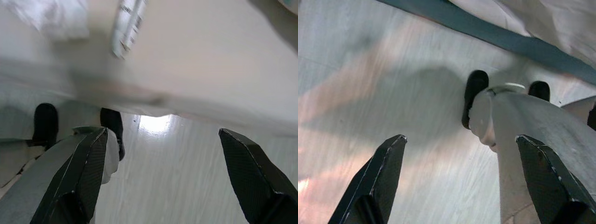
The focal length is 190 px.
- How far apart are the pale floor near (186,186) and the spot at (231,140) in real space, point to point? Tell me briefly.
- Roughly 586 mm.
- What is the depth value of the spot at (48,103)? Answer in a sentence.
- Its depth is about 591 mm.
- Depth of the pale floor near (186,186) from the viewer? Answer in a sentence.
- It's about 626 mm away.
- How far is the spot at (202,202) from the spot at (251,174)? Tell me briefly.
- Best guess: 640 mm.
